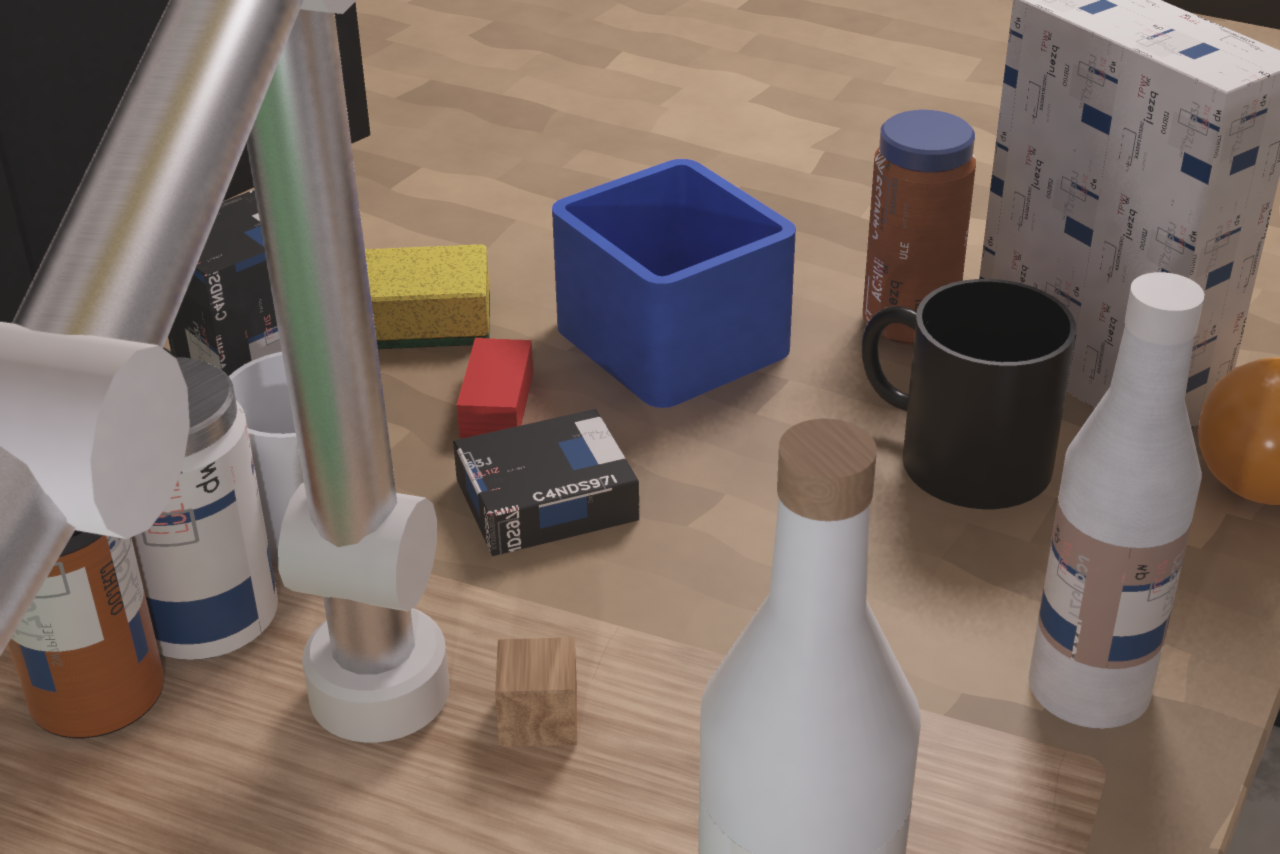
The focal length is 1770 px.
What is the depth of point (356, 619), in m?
0.820
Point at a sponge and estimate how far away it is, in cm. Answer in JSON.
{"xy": [429, 295], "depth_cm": 110.4}
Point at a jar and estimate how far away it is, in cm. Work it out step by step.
Location: (918, 212)
Opposite edges: (870, 214), (968, 222)
Size in the image = √((968 - 870)² + (222 - 214)²) = 98 px
Real size ≈ 5.9 cm
Depth = focal length × real size / size in the image = 1770 × 5.9 / 98 = 106.6 cm
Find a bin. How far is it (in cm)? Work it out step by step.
Location: (685, 309)
Opposite edges: (556, 288), (793, 277)
Size in the image = √((793 - 556)² + (288 - 277)²) = 237 px
Real size ≈ 15.0 cm
Depth = focal length × real size / size in the image = 1770 × 15.0 / 237 = 112.0 cm
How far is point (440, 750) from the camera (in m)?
0.849
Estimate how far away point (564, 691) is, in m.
0.828
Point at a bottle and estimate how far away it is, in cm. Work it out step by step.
Location: (1122, 520)
Opposite edges: (1060, 488), (1193, 511)
Size in the image = √((1193 - 1060)² + (511 - 488)²) = 135 px
Real size ≈ 5.8 cm
Depth = focal length × real size / size in the image = 1770 × 5.8 / 135 = 76.0 cm
